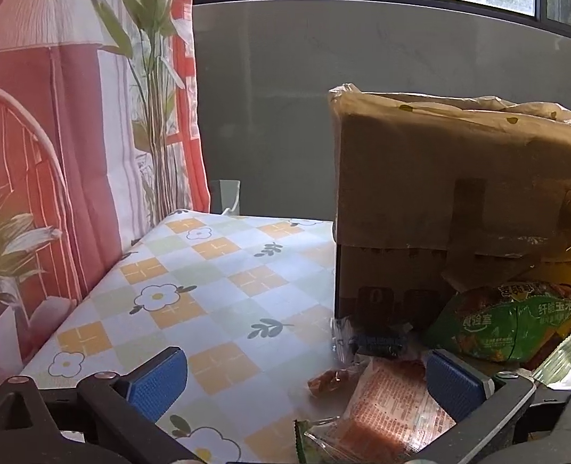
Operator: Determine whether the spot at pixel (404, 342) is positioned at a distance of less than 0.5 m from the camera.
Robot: yep
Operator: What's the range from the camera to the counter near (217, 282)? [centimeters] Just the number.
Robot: 48.3
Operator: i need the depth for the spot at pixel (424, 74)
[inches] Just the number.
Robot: 57.0
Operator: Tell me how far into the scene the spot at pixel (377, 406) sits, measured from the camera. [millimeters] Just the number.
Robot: 226
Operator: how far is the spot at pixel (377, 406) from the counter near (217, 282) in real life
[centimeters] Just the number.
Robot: 29.7
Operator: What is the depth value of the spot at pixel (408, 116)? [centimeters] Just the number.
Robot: 29.6
